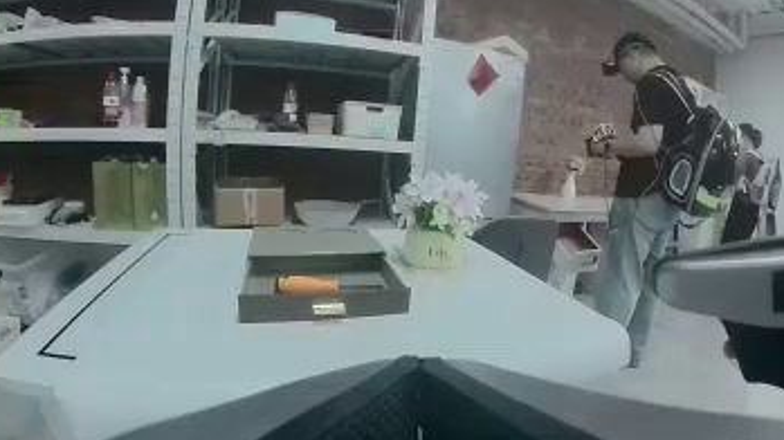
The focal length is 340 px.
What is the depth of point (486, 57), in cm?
152.8
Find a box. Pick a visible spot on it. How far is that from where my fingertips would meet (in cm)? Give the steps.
Where the fingertips would meet: pixel (430, 353), depth ≈ 11.0 cm
Box: pixel (245, 203), depth ≈ 130.2 cm
Ahead = object depth − fingertip depth = 130.2 − 11.0 = 119.2 cm
Right of the fingertips ≈ -66.1 cm
Down from the fingertips ≈ -3.0 cm
Straight-line distance = √(ahead² + right² + down²) = √(119.2² + (-66.1)² + (-3.0)²) = 136.3 cm
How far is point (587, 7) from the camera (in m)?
2.41
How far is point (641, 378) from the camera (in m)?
1.33
